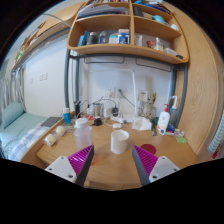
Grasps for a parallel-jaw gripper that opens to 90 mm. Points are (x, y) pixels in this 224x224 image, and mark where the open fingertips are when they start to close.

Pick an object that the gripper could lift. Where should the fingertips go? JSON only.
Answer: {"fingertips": [[109, 138], [129, 140]]}

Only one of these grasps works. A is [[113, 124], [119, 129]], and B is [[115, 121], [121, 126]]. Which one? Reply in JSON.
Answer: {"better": "A", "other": "finger_hits_object"}

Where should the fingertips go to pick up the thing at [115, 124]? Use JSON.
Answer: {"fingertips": [[111, 126], [122, 126]]}

